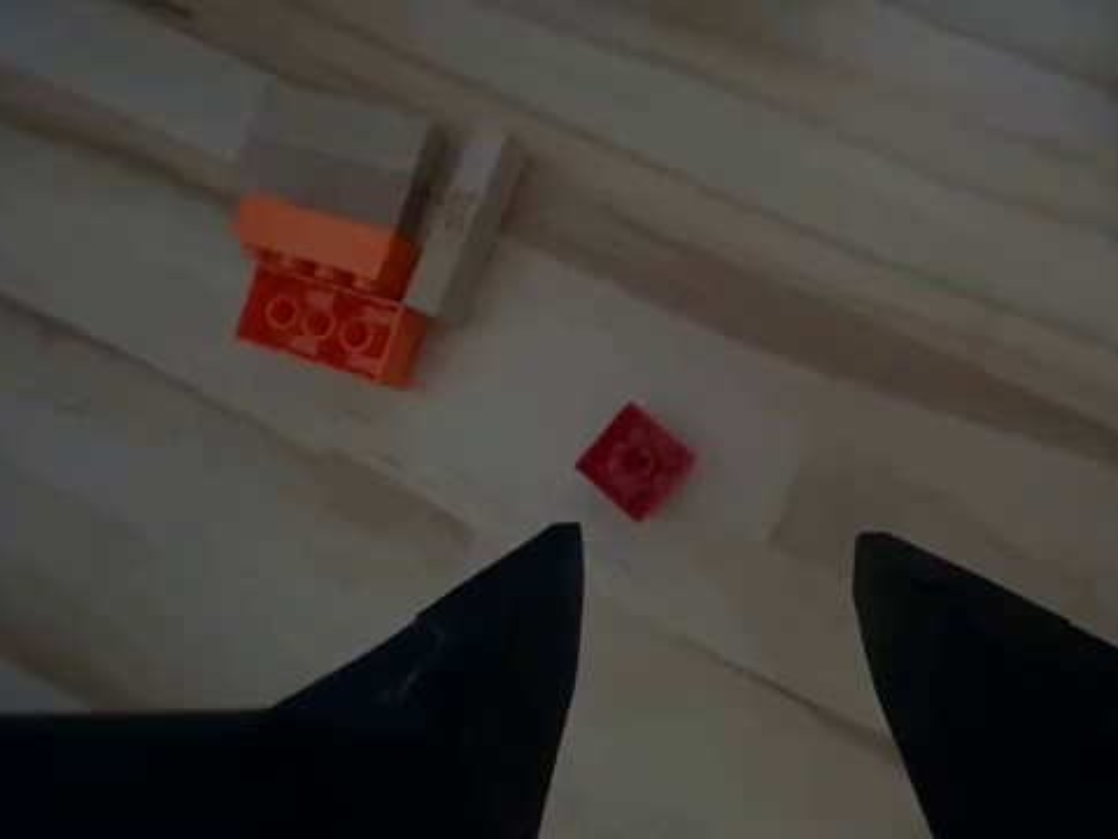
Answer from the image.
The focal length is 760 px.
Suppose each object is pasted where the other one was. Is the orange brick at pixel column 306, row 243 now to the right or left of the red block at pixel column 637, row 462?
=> right
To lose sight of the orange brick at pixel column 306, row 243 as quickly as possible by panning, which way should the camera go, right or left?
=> right
